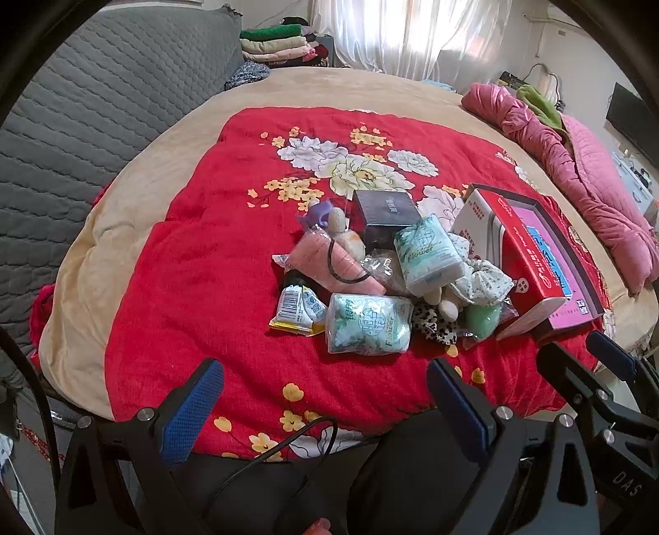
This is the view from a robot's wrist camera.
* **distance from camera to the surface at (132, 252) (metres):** 0.289
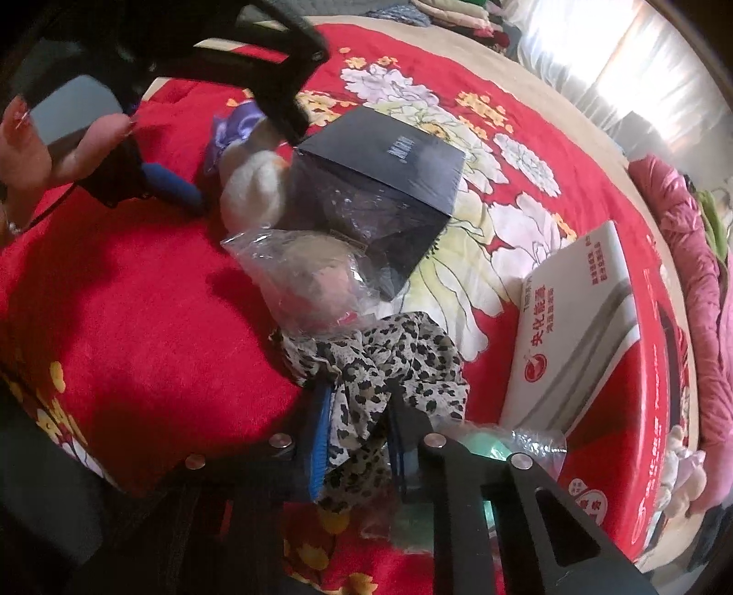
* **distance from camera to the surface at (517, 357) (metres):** 0.146
